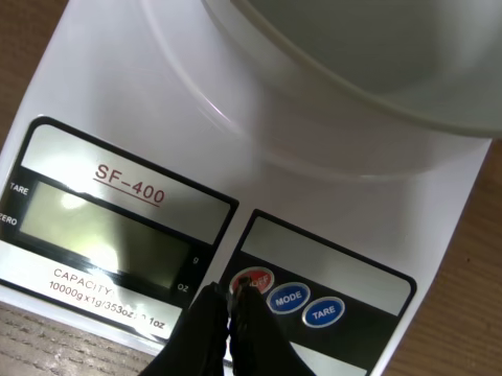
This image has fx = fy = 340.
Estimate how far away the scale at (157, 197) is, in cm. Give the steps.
Actual span ≈ 15.0 cm
Edges: (16, 113), (429, 284)
Span in the image = √((429 - 16)² + (284 - 113)²) = 447 px
Distance = focal length · actual span / span in the image = 340 · 15.0 / 447 = 11.4 cm
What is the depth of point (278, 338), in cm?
6.7
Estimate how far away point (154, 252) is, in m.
0.111
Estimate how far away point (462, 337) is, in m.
0.151
